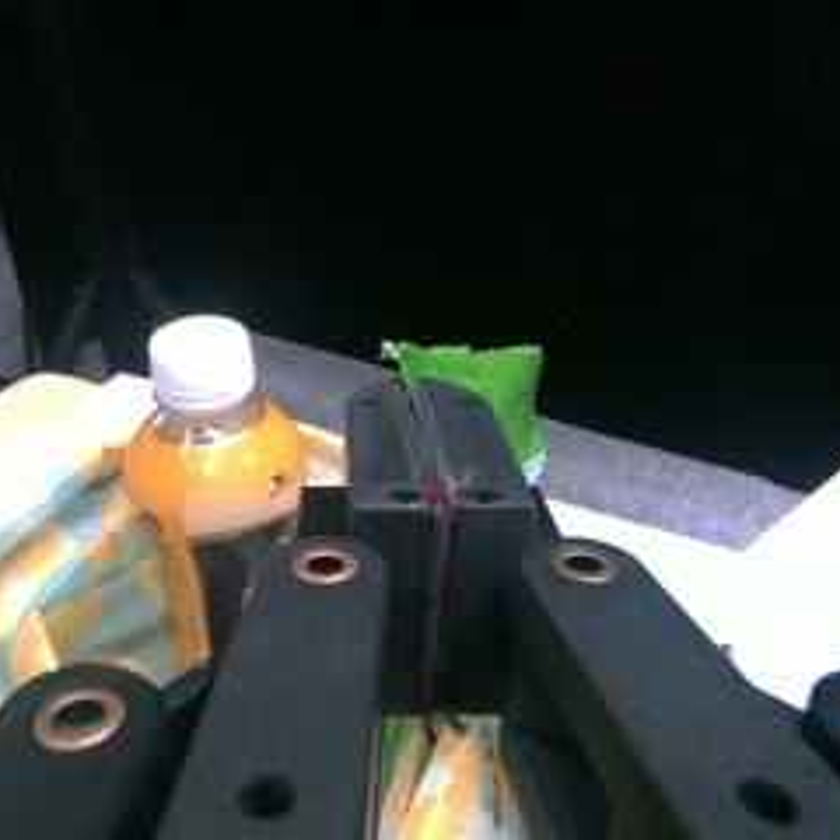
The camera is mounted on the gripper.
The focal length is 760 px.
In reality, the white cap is 3 centimetres wide.
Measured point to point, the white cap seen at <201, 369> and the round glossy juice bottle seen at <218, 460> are 3 centimetres apart.
